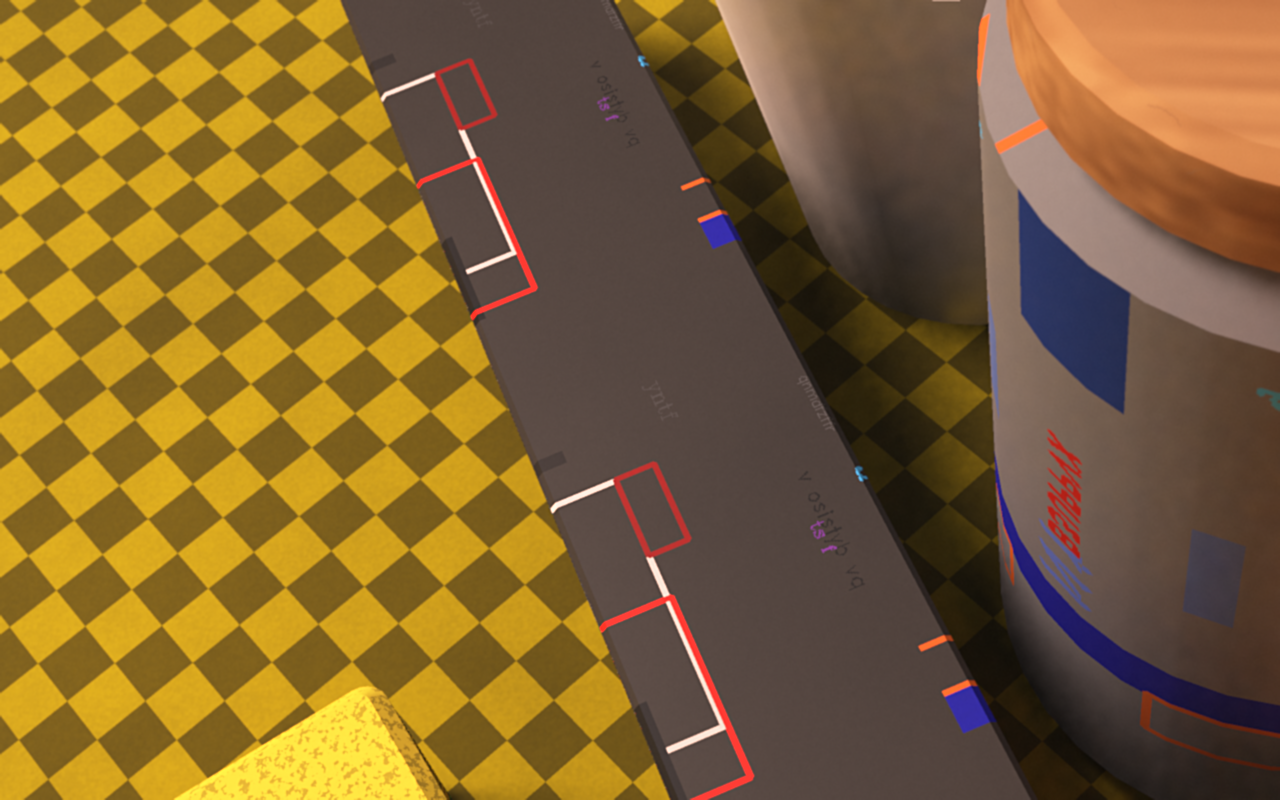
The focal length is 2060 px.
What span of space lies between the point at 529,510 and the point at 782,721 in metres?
0.087

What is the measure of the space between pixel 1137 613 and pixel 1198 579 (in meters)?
0.015

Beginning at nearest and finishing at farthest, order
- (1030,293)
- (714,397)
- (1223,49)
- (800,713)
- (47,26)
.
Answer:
(1223,49), (1030,293), (800,713), (714,397), (47,26)

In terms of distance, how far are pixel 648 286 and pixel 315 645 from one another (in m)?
0.079

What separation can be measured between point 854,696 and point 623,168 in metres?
0.085

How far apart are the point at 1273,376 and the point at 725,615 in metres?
0.082

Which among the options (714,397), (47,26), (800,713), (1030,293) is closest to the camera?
(1030,293)

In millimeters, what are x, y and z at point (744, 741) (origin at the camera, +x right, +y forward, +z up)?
(12, 232, -38)

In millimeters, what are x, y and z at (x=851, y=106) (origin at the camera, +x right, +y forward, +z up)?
(27, 267, 38)

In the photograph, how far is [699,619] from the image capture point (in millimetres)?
241

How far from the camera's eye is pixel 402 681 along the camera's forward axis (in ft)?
0.978

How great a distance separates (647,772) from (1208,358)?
12.8 centimetres

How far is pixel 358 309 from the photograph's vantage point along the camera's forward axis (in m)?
0.337

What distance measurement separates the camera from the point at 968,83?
0.837 ft

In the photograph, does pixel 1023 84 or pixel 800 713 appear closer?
pixel 1023 84

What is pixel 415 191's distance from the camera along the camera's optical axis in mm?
349

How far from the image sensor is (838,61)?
0.848ft

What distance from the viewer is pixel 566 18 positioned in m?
0.297

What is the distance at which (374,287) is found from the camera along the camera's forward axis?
33.9 cm

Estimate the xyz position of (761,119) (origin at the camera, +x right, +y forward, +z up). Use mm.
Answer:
(20, 344, 47)

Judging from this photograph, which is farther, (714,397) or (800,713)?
(714,397)

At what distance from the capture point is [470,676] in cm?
29.7
